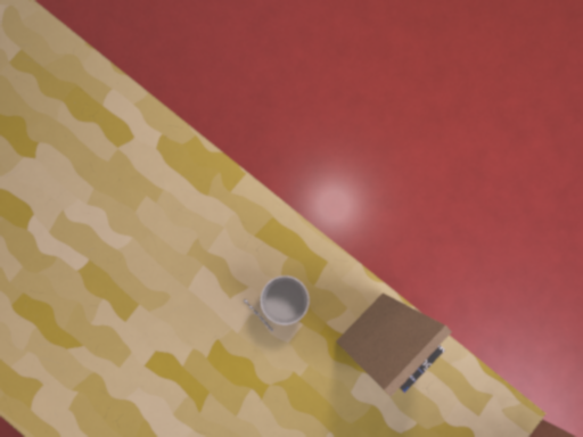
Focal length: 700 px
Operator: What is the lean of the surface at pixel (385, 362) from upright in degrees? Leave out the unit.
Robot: 12
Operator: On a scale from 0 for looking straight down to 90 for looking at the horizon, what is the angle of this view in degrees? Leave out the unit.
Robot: 6
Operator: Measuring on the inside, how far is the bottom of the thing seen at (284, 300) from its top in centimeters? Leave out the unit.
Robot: 4.9
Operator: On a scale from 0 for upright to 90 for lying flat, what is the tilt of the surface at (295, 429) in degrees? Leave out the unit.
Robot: 90
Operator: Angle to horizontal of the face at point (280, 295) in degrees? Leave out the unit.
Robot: 0
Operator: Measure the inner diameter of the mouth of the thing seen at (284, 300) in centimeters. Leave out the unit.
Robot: 6.5
